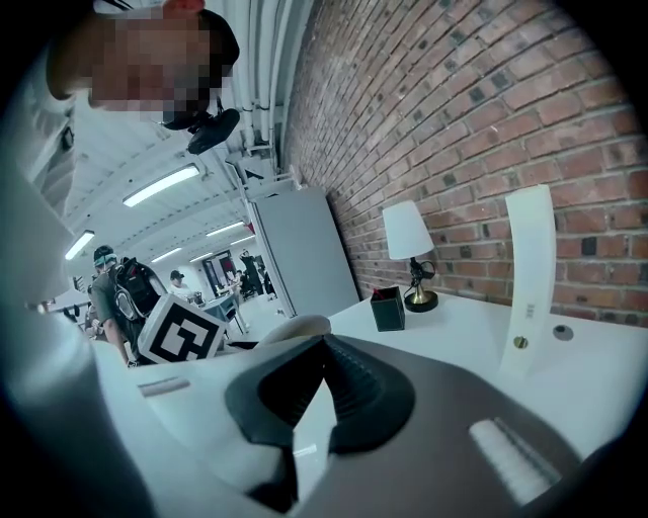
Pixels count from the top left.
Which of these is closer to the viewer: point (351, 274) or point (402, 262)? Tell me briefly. Point (402, 262).
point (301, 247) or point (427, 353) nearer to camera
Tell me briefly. Point (427, 353) is closer.
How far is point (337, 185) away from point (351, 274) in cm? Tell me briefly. Estimated: 71.5 centimetres.
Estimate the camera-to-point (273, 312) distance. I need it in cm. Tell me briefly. Its depth is about 320.6 centimetres.
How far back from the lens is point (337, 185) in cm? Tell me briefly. Estimated at 102.0 centimetres.
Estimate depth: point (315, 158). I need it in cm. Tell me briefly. Point (315, 158) sits about 115.9 centimetres away.
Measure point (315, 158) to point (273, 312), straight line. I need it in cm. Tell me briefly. Around 308.4 centimetres.
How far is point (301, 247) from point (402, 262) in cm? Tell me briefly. Approximately 64.5 centimetres.
